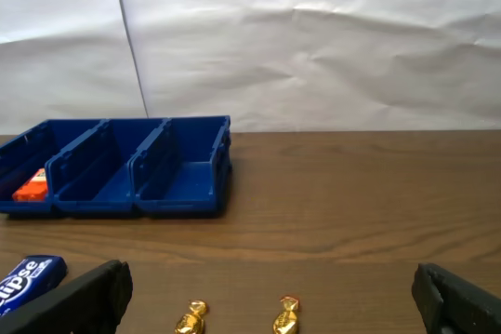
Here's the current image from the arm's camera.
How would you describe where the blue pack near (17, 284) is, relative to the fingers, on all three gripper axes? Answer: Left 23.7 cm, down 14.7 cm and forward 11.5 cm.
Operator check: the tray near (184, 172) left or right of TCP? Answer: Left.
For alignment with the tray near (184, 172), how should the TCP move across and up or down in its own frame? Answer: Left 15.3 cm and down 16.1 cm.
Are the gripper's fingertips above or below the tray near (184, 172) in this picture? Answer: Below.
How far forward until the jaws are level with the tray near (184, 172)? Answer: About 35.2 cm.
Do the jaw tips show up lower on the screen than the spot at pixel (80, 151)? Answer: Yes.
